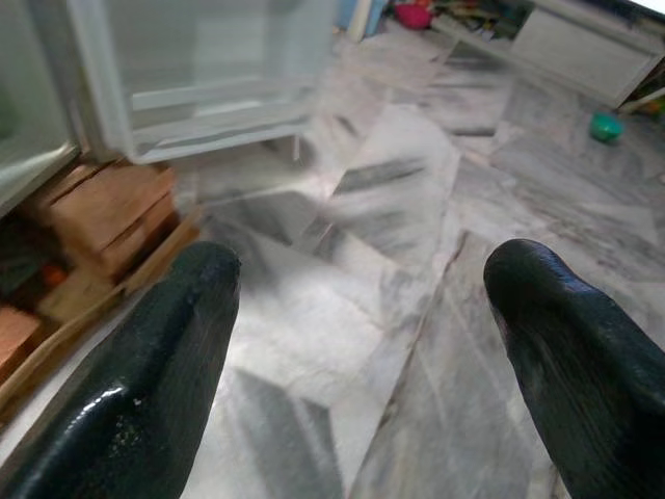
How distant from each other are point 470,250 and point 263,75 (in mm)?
700

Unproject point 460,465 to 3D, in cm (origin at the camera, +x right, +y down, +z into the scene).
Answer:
(24.7, 41.7, 81.4)

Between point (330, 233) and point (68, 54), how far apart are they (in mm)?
650

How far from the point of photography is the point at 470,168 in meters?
1.390

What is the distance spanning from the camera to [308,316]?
36.27 inches

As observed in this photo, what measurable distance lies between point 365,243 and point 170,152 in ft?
1.727

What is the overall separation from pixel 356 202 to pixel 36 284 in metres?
0.753

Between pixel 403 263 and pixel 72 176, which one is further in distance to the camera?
pixel 403 263

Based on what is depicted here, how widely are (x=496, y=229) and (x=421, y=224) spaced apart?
0.787 ft

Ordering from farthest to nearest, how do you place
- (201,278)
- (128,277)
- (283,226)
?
1. (283,226)
2. (128,277)
3. (201,278)

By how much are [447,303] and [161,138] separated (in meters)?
0.722

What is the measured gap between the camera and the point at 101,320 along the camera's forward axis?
2.679ft

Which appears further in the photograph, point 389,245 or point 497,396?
point 389,245

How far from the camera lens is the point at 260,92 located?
834 mm

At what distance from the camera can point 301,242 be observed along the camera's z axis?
1038 millimetres

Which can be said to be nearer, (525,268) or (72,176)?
(525,268)

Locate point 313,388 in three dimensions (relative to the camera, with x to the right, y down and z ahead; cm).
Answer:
(-3.6, 27.6, 83.3)

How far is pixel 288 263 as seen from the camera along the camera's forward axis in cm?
99.1

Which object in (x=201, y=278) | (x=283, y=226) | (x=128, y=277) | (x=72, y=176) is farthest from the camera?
(x=283, y=226)

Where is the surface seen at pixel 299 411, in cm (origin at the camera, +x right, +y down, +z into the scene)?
(-6.0, 30.9, 80.2)

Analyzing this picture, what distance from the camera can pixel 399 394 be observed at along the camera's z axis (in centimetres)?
86.7

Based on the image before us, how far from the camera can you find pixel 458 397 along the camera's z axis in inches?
35.14

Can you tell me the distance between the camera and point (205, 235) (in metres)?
0.982
